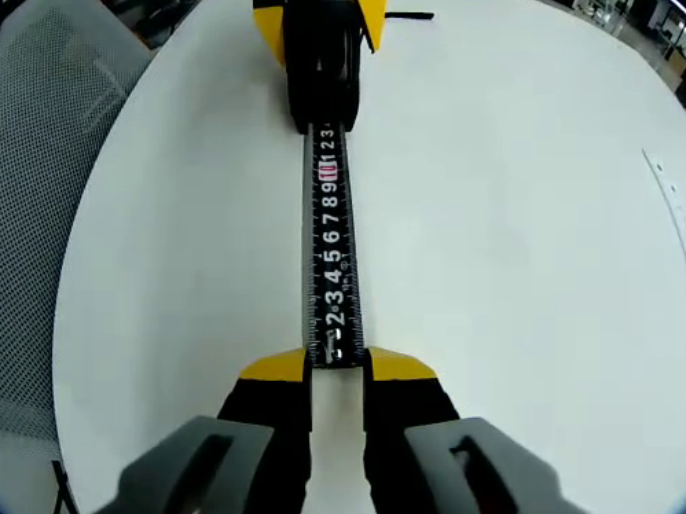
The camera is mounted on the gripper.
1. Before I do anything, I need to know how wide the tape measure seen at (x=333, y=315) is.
0.9 inches
